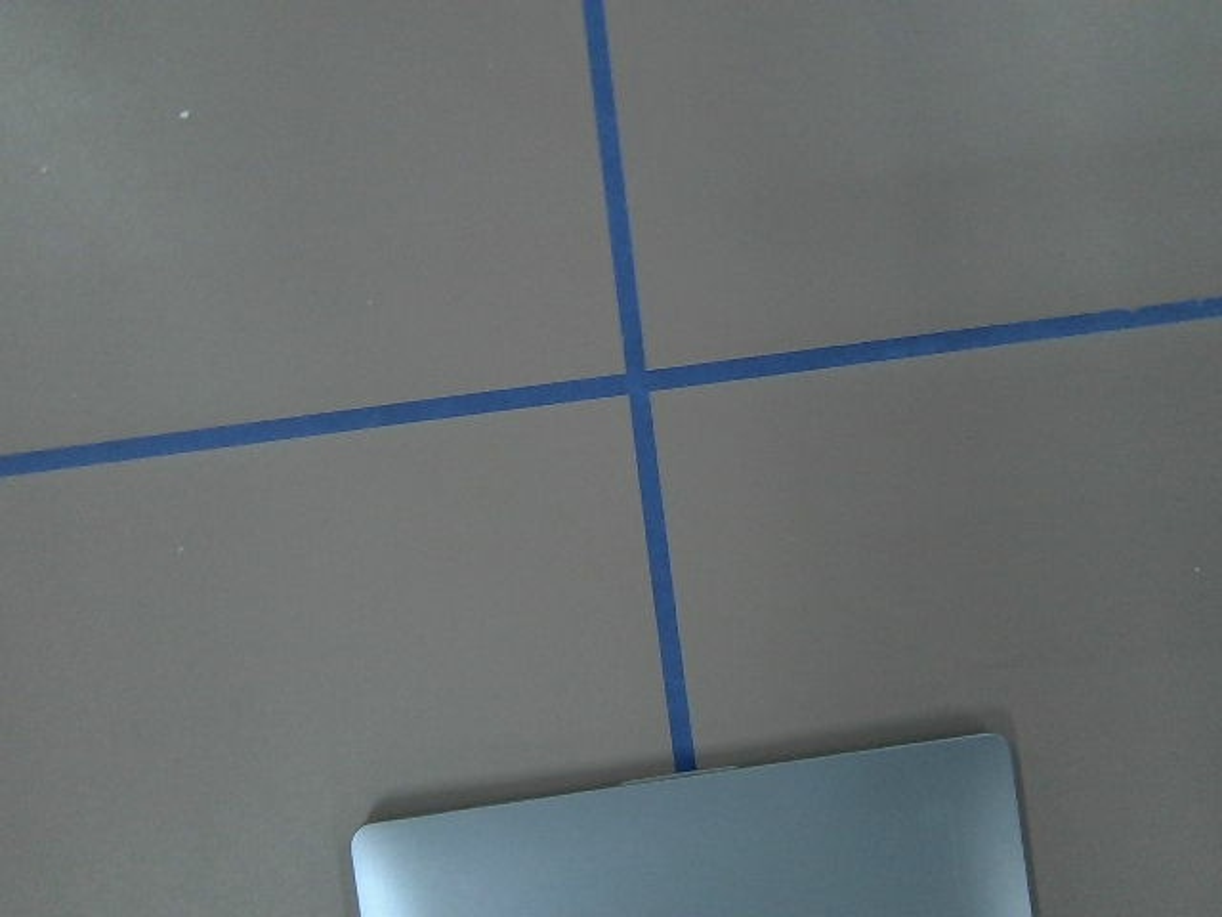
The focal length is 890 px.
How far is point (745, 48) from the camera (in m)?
0.417
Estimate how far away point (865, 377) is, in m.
0.418
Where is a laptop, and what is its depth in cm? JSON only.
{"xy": [905, 830], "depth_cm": 41.0}
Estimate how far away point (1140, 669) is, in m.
0.418
